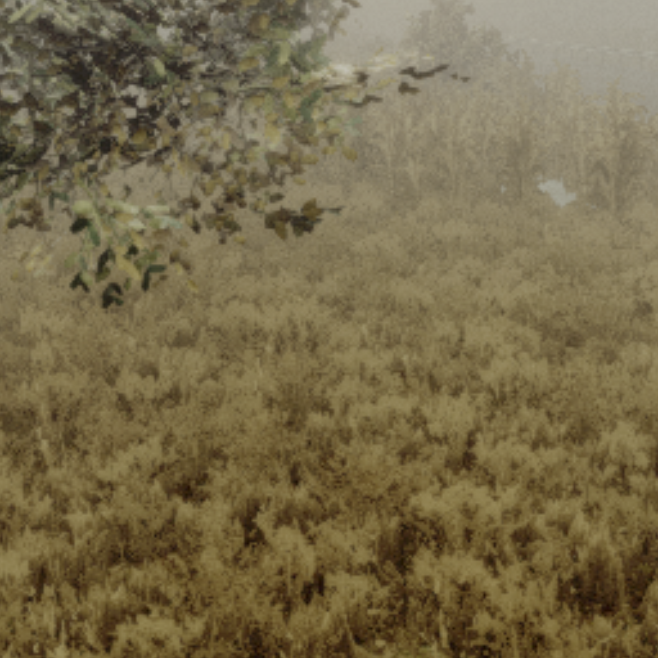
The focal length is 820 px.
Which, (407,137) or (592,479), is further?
(407,137)

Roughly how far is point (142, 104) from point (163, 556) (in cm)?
2418

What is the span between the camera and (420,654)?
516cm

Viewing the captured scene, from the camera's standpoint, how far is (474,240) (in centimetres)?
1111

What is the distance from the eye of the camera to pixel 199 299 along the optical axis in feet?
32.1

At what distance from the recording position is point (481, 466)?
654 cm

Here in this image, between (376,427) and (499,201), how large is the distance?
25.5 ft

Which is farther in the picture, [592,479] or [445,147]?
[445,147]

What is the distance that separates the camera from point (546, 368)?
7218 millimetres

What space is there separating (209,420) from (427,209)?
6472 mm

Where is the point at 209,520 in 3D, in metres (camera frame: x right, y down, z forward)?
(-0.74, 1.13, 5.60)

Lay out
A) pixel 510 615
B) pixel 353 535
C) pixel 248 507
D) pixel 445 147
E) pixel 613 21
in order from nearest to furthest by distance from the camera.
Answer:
pixel 510 615, pixel 353 535, pixel 248 507, pixel 445 147, pixel 613 21

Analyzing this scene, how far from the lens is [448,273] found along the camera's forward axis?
10.6 meters

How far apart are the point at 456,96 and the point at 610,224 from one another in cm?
626

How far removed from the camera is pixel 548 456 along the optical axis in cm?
606

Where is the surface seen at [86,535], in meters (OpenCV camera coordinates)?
(-1.59, 1.28, 5.89)

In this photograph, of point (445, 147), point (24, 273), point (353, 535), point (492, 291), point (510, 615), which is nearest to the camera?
point (510, 615)

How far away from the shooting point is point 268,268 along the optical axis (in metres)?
11.0

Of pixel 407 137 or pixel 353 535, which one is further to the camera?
pixel 407 137

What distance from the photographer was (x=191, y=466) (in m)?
6.80

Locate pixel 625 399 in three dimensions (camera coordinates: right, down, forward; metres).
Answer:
(2.31, 0.48, 6.58)

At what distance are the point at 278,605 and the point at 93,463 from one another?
2.27 metres

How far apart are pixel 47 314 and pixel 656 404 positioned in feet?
20.3
